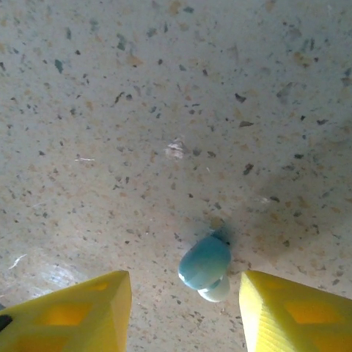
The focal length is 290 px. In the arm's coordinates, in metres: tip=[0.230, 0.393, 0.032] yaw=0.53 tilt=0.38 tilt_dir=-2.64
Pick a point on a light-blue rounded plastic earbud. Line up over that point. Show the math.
Light-blue rounded plastic earbud: at (205, 266)
Spot straight below the gripper: (193, 269)
Error right in the image ~ 0.004 m
Error up in the image ~ 0.002 m
Image right, in the arm's axes = (cos(yaw), sin(yaw)) = (cos(0.53), sin(0.53)) = (0.863, 0.506)
Image up, in the arm's axes = (-sin(yaw), cos(yaw)) = (-0.506, 0.863)
Move = error right * image right + error up * image up = 0.004 * (0.863, 0.506) + 0.002 * (-0.506, 0.863) = (0.002, 0.004) m
New position = tip + move = (0.230, 0.393) + (0.002, 0.004) = (0.232, 0.397) m
Length of the move = sqrt(0.002**2 + 0.004**2) = 0.004 m
Lined up before the move (within 0.02 m)? 0.004 < 0.02, so yes
